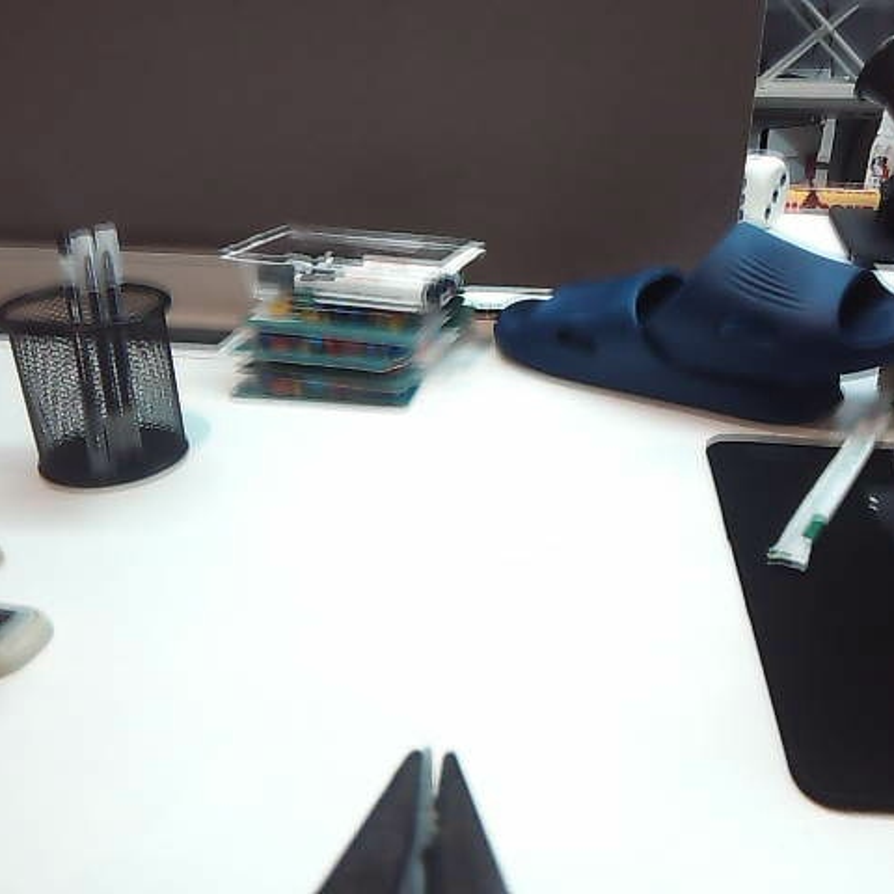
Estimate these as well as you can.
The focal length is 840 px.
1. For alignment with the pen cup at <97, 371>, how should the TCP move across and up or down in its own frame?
You'd move 22.2 centimeters to the left and 12.5 centimeters down.
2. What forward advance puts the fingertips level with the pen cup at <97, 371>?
Close to 34.6 centimeters.
